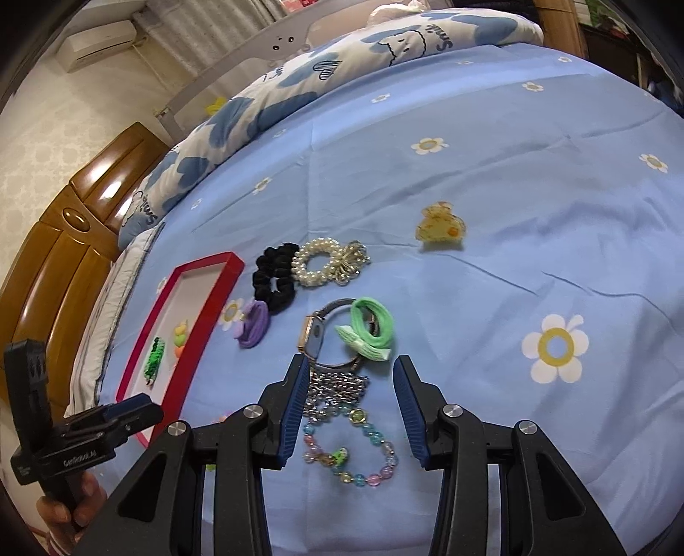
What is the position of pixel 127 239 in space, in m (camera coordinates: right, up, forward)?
(-0.948, 0.232, 0.822)

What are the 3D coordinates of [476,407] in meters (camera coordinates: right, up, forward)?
(0.076, -0.068, 0.132)

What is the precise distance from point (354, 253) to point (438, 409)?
0.19 m

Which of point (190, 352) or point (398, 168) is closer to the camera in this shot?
point (190, 352)

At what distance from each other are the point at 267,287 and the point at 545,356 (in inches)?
9.94

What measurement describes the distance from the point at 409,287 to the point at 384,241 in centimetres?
6.4

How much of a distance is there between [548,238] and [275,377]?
261 mm

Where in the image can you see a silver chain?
[338, 385]

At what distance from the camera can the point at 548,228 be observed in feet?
0.55

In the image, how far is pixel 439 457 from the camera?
2.56 inches

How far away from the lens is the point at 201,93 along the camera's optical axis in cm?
110.9

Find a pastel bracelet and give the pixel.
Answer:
(353, 447)

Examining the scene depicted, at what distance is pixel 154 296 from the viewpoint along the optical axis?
0.49 meters

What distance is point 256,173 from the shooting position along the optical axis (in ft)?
1.77

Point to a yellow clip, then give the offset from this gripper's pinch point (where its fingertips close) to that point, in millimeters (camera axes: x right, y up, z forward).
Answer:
(440, 227), offset (76, 91, 74)

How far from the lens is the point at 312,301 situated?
0.25 metres

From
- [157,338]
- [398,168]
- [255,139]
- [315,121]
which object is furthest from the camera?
[255,139]

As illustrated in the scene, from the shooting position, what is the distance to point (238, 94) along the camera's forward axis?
73.3 centimetres

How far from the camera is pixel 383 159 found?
1.089 feet

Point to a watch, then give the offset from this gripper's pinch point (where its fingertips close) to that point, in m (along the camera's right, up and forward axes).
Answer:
(312, 336), offset (-0.029, 0.002, 0.078)

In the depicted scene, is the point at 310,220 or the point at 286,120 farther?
the point at 286,120
